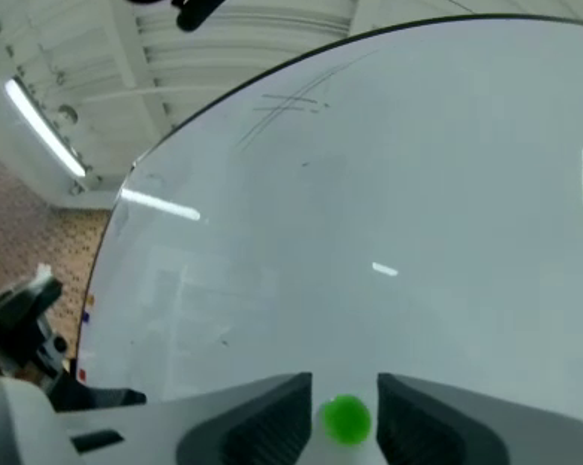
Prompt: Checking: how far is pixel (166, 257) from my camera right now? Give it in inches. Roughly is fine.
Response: 12

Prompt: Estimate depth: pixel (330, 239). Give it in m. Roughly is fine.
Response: 0.16

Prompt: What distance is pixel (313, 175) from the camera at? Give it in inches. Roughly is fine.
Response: 8

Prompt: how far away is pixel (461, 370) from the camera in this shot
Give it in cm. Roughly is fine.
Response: 8

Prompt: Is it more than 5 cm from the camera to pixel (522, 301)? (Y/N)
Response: Y.

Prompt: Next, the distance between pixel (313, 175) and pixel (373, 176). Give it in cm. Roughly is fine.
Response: 6

